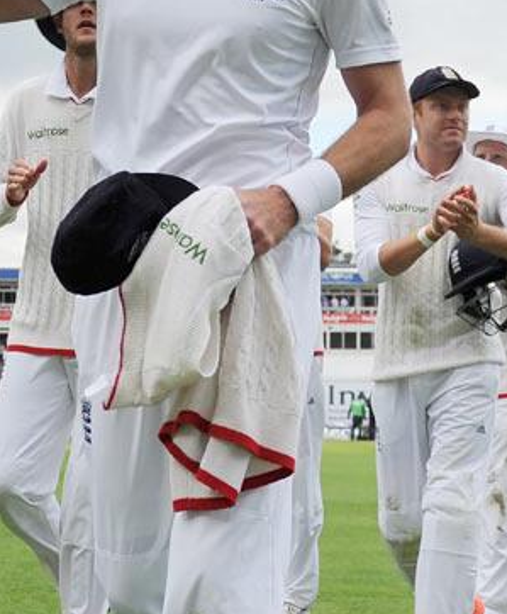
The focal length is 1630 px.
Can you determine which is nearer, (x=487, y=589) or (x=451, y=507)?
(x=451, y=507)

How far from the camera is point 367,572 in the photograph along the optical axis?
1312cm

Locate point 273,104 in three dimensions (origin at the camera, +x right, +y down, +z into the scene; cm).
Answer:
(5, -51, 409)

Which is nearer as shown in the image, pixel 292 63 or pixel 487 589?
pixel 292 63

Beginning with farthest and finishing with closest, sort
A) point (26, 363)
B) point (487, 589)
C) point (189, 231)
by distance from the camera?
1. point (487, 589)
2. point (26, 363)
3. point (189, 231)

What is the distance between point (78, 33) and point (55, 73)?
1.05 feet

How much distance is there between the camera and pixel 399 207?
797 centimetres

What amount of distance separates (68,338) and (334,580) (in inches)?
229

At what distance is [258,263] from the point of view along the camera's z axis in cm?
386

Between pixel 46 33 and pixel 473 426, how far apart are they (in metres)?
2.66

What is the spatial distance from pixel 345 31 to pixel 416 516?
159 inches

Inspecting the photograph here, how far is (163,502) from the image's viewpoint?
13.3ft

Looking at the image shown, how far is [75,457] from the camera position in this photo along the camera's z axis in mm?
6767

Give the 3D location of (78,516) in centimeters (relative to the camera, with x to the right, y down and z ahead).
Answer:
(-75, 90, 695)

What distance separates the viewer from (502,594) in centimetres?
950

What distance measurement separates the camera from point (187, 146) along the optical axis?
4026 mm

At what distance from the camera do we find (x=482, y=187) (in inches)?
309

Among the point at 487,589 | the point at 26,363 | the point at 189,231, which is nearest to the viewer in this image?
the point at 189,231

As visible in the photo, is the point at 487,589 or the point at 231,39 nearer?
the point at 231,39

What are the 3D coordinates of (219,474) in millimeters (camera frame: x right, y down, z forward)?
(-79, 388, 3786)

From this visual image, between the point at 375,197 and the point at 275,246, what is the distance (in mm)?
4236

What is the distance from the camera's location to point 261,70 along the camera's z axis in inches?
160

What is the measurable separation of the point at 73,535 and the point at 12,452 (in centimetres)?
47
